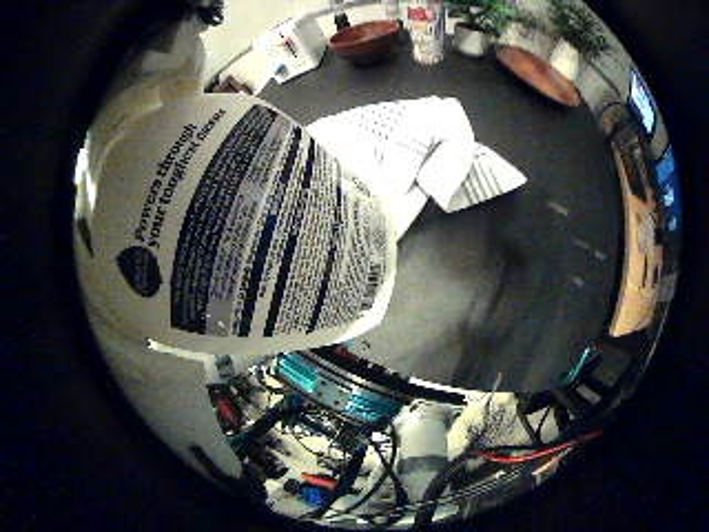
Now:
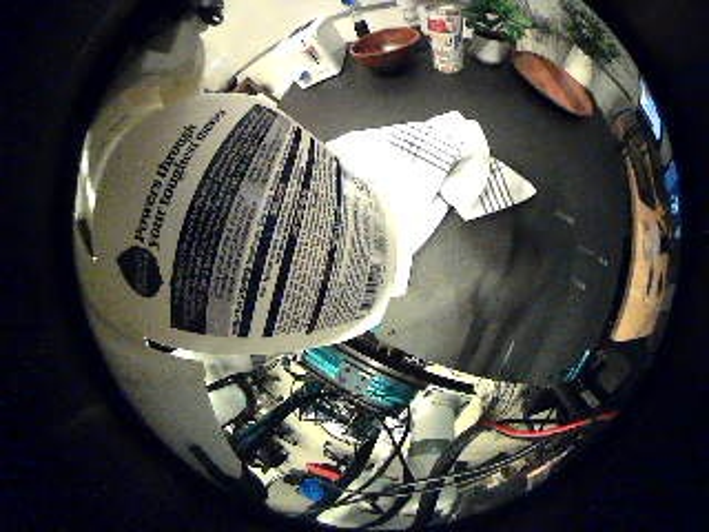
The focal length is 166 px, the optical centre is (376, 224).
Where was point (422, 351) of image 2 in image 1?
[404, 362]
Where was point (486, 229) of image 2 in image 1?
[471, 222]
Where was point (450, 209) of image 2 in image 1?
[429, 200]
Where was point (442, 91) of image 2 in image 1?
[422, 82]
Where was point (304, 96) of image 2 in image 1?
[281, 90]
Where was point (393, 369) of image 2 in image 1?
[374, 382]
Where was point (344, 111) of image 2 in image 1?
[320, 103]
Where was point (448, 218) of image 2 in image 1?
[427, 210]
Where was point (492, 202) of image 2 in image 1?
[478, 191]
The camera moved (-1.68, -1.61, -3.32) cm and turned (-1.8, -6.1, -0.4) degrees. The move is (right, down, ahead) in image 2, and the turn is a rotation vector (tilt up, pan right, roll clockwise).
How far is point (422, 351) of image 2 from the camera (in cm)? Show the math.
Match in image 1: (404, 362)
Lens distortion: too large to triangulate
Depth ≈ 23.5 cm
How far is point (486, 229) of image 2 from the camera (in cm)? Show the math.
Match in image 1: (471, 222)
Lens distortion: too large to triangulate
Depth ≈ 23.9 cm
